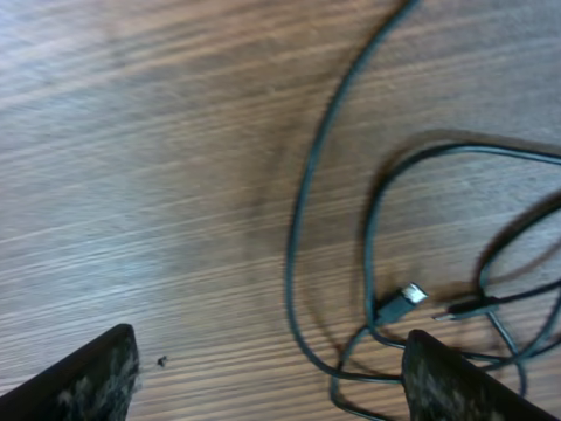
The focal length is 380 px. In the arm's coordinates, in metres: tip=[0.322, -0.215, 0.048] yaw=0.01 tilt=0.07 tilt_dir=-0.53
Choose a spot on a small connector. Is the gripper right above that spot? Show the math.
Small connector: at (400, 304)
Spot straight below the gripper: (263, 225)
Offset right in the picture ≈ 0.058 m
Offset up in the picture ≈ -0.037 m
Picture right, in the arm's axes = (cos(yaw), sin(yaw)) = (cos(0.01), sin(0.01)) = (1.000, 0.010)
Picture up, in the arm's axes = (-sin(yaw), cos(yaw)) = (-0.010, 1.000)
Move = offset right × picture right + offset up × picture up = 0.058 × (1.000, 0.010) + (-0.037) × (-0.010, 1.000) = (0.058, -0.036) m
New position = tip + move = (0.322, -0.215) + (0.058, -0.036) = (0.380, -0.251) m
Length of the move = √(0.058² + (-0.036)²) = 0.068 m
Lined up (within 0.02 m)? 0.068 ≥ 0.02, so no
